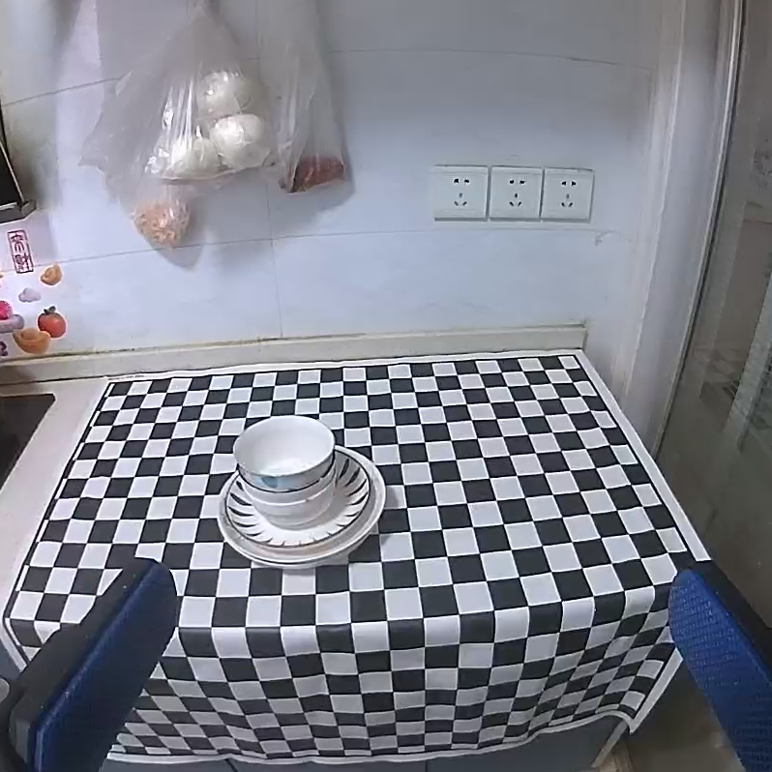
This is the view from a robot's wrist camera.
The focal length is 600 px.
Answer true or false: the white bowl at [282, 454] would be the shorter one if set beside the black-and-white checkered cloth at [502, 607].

true

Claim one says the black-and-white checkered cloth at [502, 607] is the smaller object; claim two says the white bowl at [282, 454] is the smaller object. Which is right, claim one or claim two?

claim two

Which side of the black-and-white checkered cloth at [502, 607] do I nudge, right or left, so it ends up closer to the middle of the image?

right

